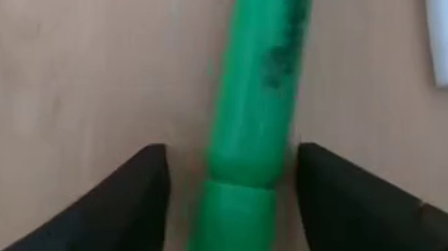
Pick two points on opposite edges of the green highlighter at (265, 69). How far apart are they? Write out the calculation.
Actual size: about 1.5 cm
Edges: (224, 63), (297, 75)
Apparent size = sqrt((297 - 224)^2 + (75 - 63)^2) = 74 px
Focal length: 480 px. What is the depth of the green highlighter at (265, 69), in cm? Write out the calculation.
Depth = focal length * actual size / apparent size = 480 * 1.5 / 74 = 9.7 cm
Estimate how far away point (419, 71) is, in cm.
11.6
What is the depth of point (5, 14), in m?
0.109
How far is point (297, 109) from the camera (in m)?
0.111
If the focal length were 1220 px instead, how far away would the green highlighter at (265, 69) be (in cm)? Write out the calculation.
Depth = focal length * actual size / apparent size = 1220 * 1.5 / 74 = 24.7 cm
